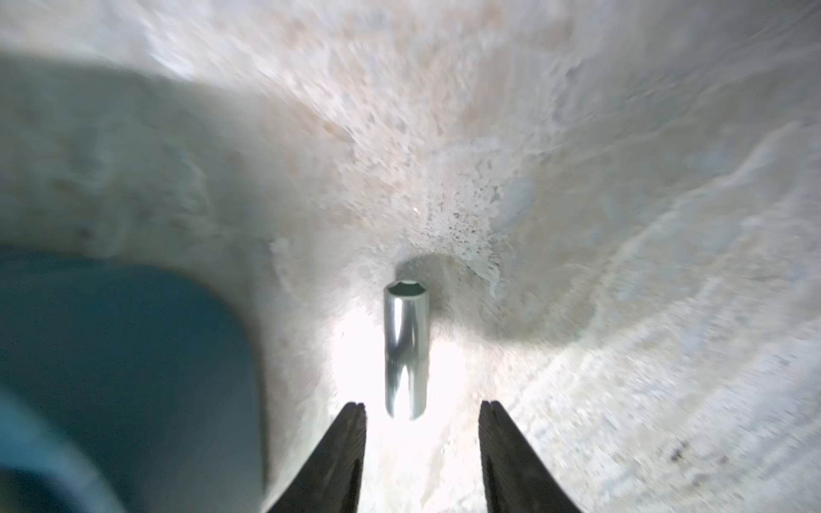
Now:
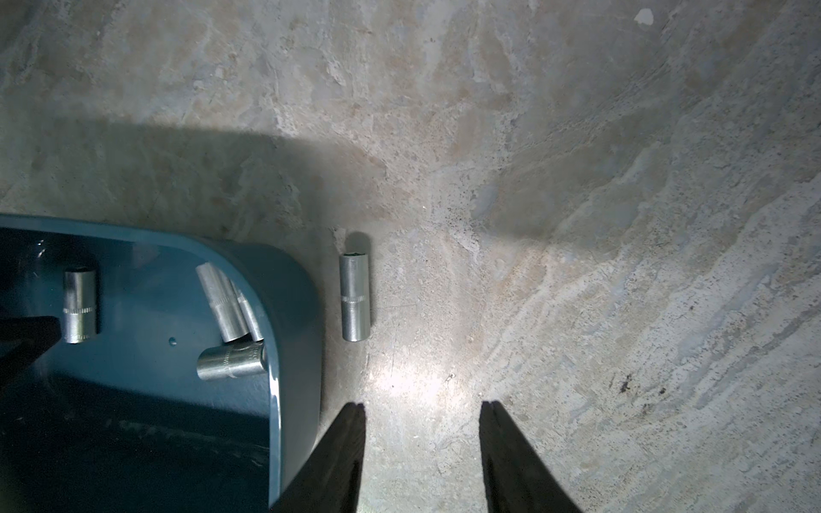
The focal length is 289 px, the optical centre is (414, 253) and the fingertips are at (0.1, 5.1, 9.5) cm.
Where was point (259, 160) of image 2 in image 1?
[127, 117]
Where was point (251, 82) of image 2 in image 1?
out of view
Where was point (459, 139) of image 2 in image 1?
[477, 99]
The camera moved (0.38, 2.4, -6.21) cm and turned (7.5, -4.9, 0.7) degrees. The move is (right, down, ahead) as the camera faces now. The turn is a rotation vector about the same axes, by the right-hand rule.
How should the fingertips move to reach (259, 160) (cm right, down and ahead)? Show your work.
In image 1: (127, 117)
Lens distortion: small
Without the rotation = (127, 117) rotated by (-7.5, 4.9, -0.7) degrees = (183, 172)
Shift in x = 183 - 259 = -76 px
Pixels from centre = 183 - 414 = -231 px
Depth = (focal length · move right - pixels from centre · move ahead) / shift = (289 · 0.38 - (-231) · (-6.21)) / (-76) = (109.82 - 1434.51) / (-76) = -1324.69 / (-76) = 17.4 cm
Right of the camera ≈ -9.4 cm
Down from the camera ≈ -5.3 cm
From the fingertips = (right, down, depth) - fingertips = (-9.4, -5.3, 17.4) - (0.1, 5.1, 9.5) = (-9.5, -10.4, 7.9) cm
Is that point where the fingertips would close? no
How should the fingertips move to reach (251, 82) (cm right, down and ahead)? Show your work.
In image 1: out of view, so can't triangulate
Depth ≈ 16.7 cm
Right of the camera ≈ -9.5 cm
Down from the camera ≈ -9.3 cm
From the fingertips = (right, down, depth) - fingertips = (-9.5, -9.3, 16.7) - (0.1, 5.1, 9.5) = (-9.6, -14.4, 7.2) cm
Is that point where the fingertips would close? no
